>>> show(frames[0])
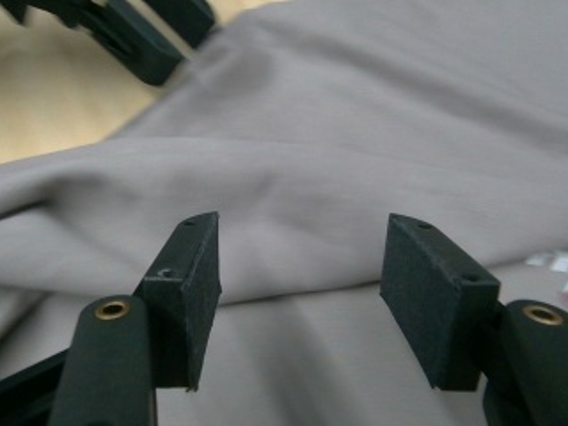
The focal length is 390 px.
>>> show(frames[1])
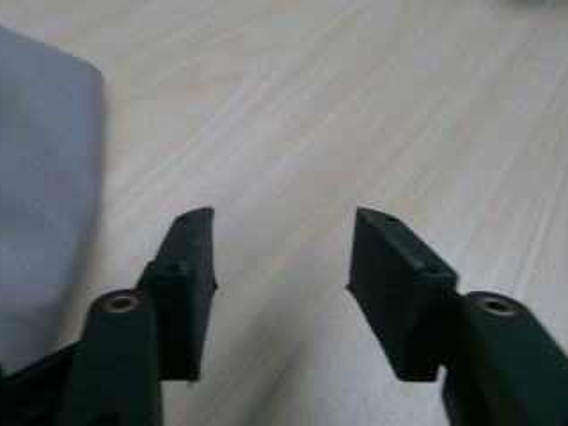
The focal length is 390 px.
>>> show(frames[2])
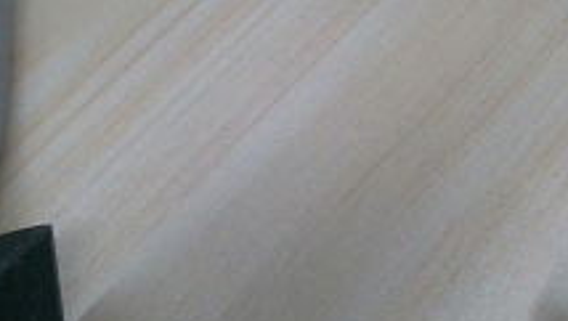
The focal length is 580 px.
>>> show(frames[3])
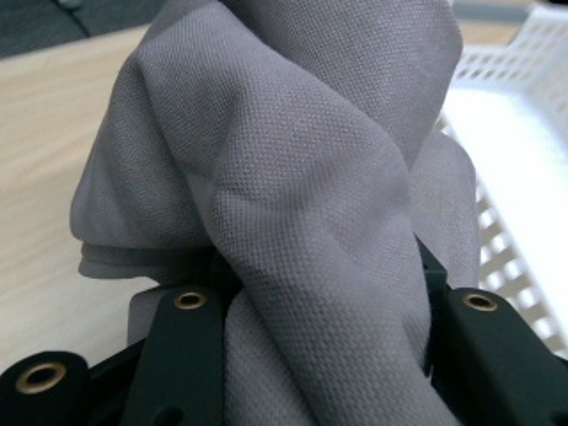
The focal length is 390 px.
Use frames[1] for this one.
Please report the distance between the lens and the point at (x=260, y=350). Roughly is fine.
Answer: 13 cm
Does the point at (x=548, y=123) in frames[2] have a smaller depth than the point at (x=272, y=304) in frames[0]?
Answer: Yes
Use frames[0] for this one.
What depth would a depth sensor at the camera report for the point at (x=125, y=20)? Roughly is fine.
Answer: 16 cm
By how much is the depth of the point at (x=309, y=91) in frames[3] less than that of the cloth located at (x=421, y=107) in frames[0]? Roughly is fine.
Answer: 13 cm
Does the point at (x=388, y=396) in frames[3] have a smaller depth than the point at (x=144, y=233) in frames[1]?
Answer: Yes
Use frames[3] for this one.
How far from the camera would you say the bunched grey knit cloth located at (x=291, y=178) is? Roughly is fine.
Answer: 6 cm
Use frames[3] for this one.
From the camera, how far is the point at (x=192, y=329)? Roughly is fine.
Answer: 7 cm
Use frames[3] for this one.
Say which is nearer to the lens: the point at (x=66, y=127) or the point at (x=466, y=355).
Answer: The point at (x=466, y=355)
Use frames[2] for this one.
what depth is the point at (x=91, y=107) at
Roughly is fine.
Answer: 12 cm
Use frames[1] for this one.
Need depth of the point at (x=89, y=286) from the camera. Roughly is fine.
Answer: 13 cm
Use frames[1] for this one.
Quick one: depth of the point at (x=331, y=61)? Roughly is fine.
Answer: 21 cm
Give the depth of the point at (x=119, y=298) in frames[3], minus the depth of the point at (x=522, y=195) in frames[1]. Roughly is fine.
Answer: 5 cm
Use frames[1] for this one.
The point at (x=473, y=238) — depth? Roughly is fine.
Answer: 16 cm
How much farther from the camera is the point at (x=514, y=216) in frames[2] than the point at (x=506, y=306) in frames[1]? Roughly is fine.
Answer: 4 cm
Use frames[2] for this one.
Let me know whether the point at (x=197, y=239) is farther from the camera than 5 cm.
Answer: Yes
